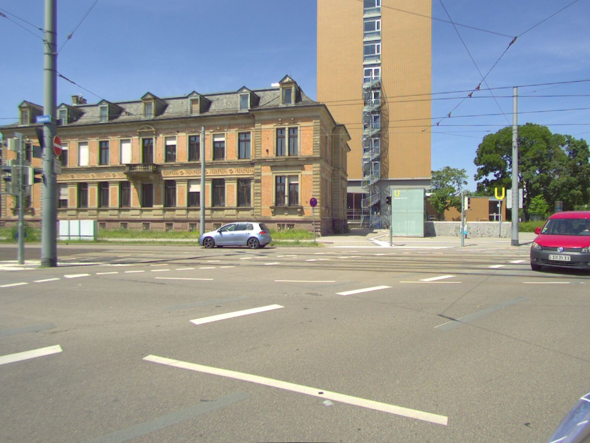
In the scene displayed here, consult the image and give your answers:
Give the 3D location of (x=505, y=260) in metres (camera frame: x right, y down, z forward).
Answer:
(7.67, 1.38, 13.30)

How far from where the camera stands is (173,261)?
44.8 feet

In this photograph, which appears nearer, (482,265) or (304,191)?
(482,265)

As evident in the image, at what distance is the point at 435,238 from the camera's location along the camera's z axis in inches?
1145

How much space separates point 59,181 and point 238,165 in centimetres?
2055

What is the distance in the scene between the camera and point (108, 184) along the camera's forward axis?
37.6 m

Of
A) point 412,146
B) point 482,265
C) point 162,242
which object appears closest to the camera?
point 482,265

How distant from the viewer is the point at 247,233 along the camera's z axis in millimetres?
19990

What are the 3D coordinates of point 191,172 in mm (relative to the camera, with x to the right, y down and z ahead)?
(-9996, -4570, 35229)

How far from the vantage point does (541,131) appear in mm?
67290

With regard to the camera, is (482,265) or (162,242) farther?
(162,242)

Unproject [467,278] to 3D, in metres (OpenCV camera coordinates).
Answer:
(4.36, 1.38, 9.25)

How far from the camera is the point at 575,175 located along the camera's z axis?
62.6 m

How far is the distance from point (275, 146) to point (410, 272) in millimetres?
23831

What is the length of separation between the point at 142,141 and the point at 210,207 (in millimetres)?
10057

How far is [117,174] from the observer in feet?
123

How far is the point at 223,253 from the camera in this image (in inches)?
666

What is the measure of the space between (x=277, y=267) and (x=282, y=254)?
4.43 m

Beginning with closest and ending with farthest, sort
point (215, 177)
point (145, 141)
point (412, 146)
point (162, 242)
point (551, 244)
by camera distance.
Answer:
1. point (551, 244)
2. point (162, 242)
3. point (215, 177)
4. point (145, 141)
5. point (412, 146)

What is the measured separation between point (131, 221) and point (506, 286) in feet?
118

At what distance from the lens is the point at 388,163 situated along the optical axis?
56736 mm

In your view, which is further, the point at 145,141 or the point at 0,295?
the point at 145,141

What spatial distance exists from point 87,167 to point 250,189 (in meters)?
18.2
